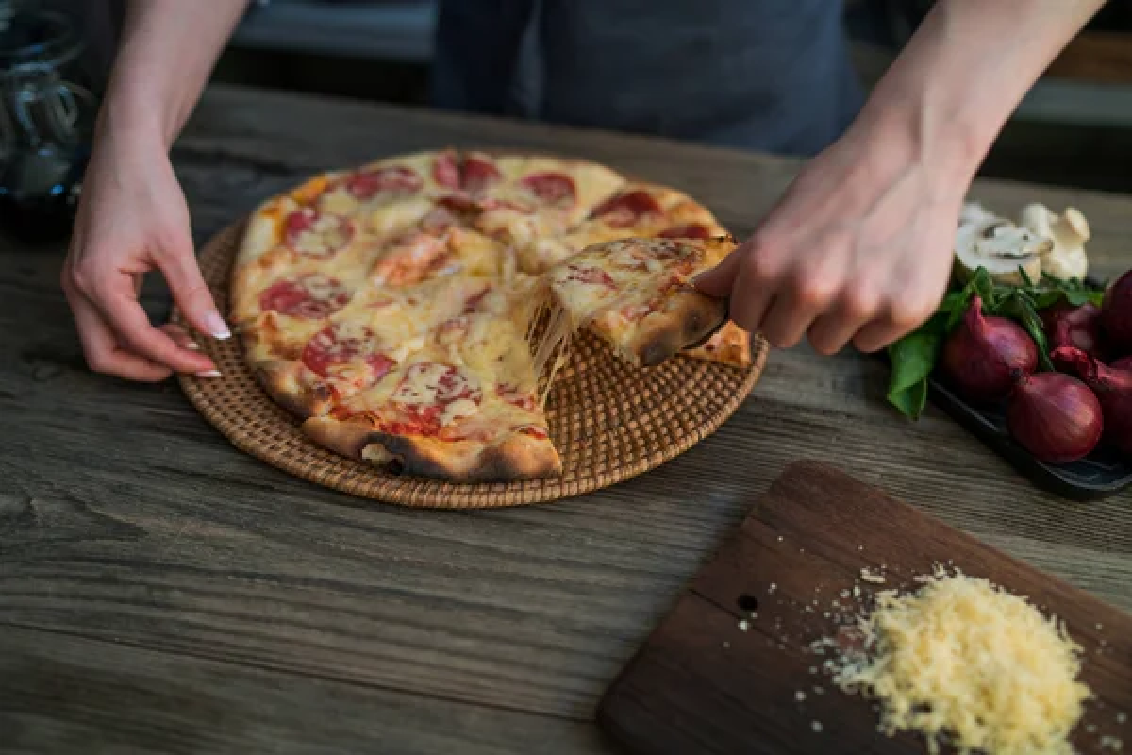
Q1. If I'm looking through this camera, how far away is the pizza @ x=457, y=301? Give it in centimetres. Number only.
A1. 98.6

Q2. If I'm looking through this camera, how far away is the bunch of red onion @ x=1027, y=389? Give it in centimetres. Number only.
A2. 87.7

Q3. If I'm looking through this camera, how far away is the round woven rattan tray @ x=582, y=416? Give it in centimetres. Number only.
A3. 91.9

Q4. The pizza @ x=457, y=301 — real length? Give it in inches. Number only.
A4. 12.3

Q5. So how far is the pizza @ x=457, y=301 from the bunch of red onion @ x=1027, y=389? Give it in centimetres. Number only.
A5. 34.7

